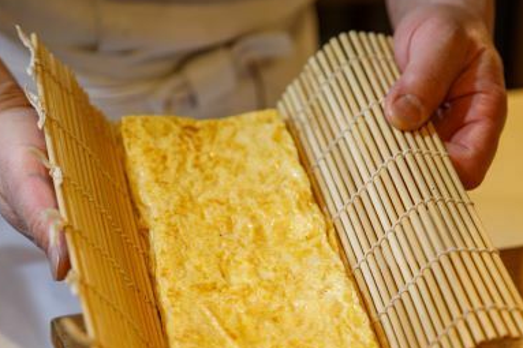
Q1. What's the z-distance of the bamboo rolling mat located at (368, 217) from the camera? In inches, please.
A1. 29.7

